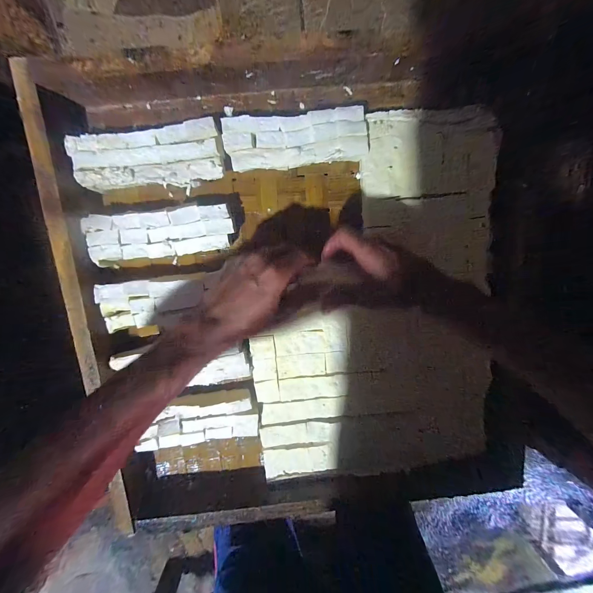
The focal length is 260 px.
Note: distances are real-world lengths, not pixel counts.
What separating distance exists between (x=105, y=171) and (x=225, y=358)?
27.0 cm

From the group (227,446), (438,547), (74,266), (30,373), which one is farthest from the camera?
(438,547)

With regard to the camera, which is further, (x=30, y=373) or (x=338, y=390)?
(x=30, y=373)

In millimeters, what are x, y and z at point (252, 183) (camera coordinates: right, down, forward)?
(-59, -150, 342)

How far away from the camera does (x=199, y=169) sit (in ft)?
1.023

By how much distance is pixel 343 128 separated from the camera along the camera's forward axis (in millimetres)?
309

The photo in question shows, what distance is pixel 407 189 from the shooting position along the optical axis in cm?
33.6

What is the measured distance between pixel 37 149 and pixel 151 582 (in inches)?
69.90

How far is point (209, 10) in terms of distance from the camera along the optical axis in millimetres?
328

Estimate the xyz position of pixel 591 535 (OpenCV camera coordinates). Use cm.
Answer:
(142.1, 115.0, 126.3)

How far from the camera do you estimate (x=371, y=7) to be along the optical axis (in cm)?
33.6

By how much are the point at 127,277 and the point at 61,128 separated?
0.600ft

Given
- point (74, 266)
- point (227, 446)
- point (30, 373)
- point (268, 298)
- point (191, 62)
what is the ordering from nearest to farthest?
point (268, 298) → point (191, 62) → point (74, 266) → point (227, 446) → point (30, 373)

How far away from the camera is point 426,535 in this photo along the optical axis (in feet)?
3.936

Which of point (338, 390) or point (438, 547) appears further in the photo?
point (438, 547)

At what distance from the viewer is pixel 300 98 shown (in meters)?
0.332

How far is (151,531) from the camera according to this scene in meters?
1.174

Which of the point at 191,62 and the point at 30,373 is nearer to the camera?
the point at 191,62

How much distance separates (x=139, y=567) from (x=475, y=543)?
1.554m

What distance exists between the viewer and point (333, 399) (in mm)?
381

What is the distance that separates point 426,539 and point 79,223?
1716 millimetres

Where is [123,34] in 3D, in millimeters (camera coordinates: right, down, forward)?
(-218, -330, 322)

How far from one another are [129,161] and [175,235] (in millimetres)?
99
